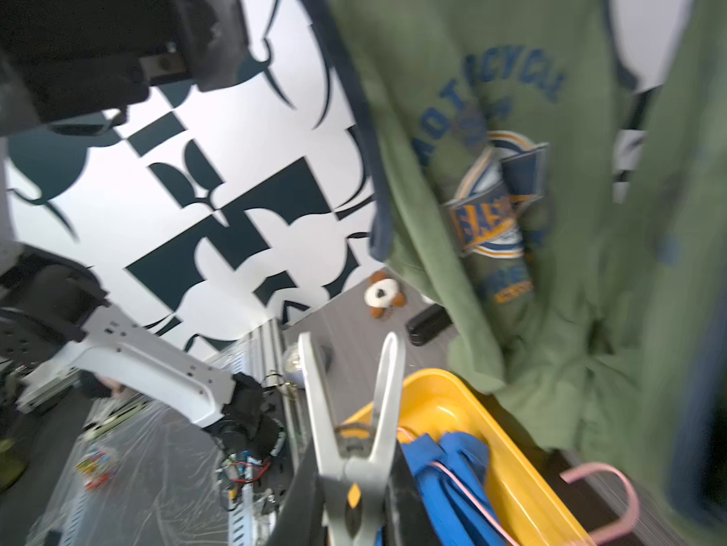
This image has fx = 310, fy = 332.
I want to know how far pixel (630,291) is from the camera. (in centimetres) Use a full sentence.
Pixel (630,291) is at a depth of 35.2 cm.

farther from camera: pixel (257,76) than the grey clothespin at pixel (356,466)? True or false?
true

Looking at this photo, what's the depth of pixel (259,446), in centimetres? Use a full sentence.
Pixel (259,446) lies at roughly 48.8 cm from the camera.

